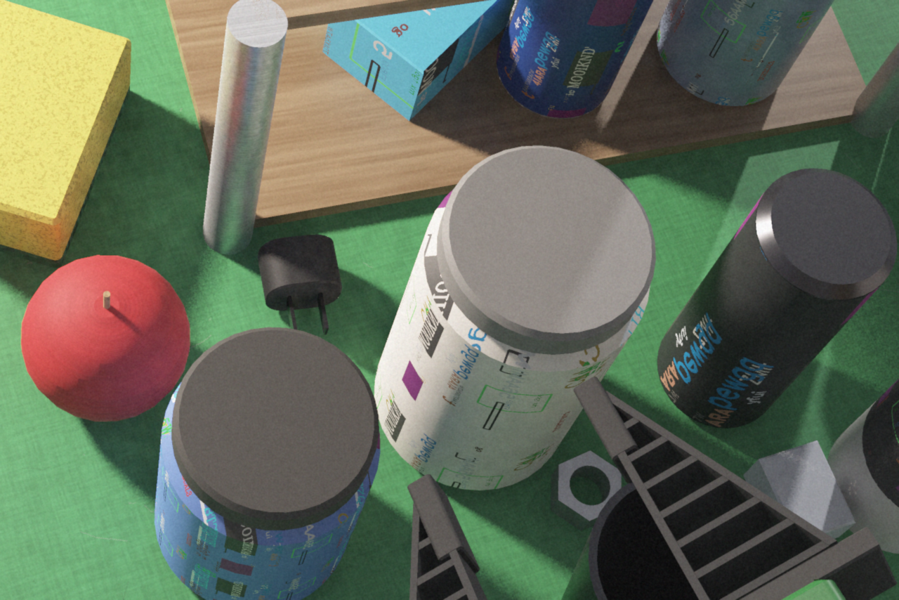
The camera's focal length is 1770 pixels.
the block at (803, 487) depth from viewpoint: 71.1 centimeters.
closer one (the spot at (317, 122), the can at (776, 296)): The can at (776, 296).
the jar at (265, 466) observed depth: 58.2 centimeters.
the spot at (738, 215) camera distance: 78.6 centimeters.
